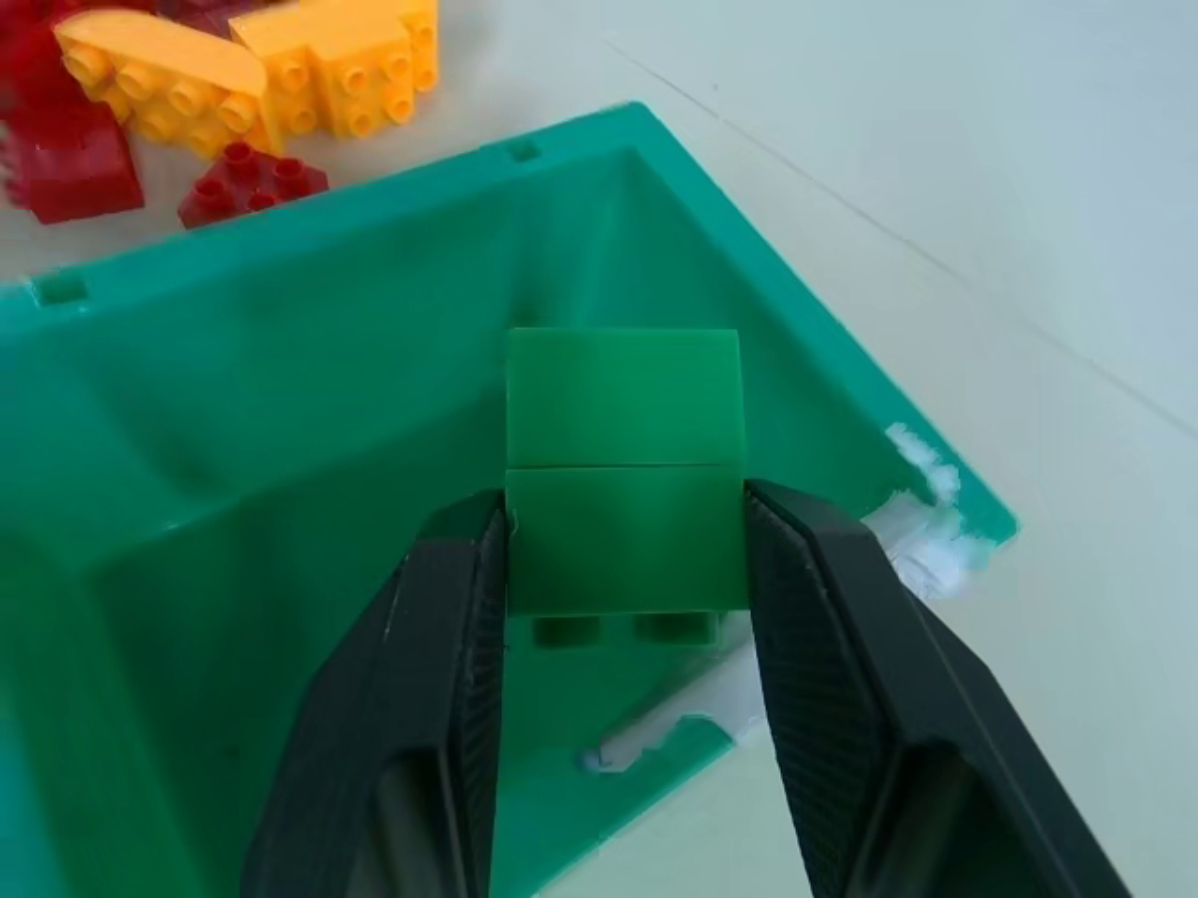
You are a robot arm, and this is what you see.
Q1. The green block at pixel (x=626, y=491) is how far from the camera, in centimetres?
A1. 9.4 centimetres.

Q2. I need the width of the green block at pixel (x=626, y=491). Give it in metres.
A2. Around 0.031 metres across.

